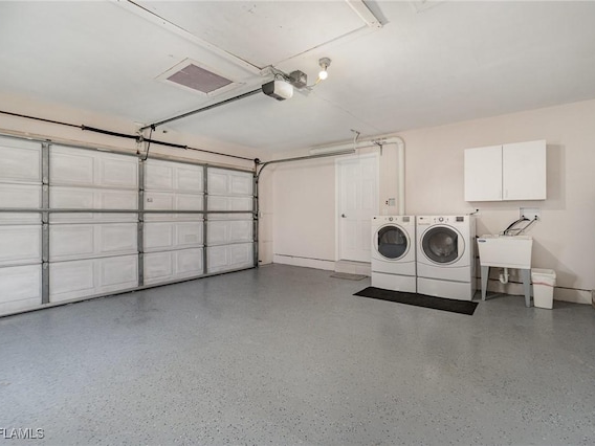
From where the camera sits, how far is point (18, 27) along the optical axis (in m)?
2.21

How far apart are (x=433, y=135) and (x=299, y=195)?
9.86 ft

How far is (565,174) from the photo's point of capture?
352 centimetres

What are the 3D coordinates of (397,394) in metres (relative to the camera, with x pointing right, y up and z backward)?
(0.65, -1.10, -1.76)

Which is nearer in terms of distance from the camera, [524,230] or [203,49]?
[203,49]

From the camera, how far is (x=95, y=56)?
2.58m

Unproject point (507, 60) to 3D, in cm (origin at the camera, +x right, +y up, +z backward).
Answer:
(196, 152, -251)

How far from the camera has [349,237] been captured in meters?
5.60

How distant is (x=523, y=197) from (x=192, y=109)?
15.2ft

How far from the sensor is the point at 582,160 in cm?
342

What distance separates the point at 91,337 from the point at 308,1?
135 inches

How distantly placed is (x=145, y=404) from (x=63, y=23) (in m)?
2.78

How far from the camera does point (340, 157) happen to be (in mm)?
5654

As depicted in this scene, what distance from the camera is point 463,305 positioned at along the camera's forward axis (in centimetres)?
346

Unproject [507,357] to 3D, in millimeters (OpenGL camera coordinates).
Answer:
(1692, -1082, -2166)

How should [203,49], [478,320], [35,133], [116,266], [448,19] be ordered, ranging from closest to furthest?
[448,19]
[203,49]
[478,320]
[35,133]
[116,266]

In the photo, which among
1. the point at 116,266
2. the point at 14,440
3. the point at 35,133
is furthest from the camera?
the point at 116,266

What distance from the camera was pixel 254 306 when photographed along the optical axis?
3.61 meters

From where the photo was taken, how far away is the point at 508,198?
3667 millimetres

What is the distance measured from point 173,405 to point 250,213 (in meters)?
4.73

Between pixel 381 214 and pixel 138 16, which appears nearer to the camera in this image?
pixel 138 16

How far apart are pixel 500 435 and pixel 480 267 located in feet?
10.1

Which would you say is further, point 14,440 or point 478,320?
point 478,320
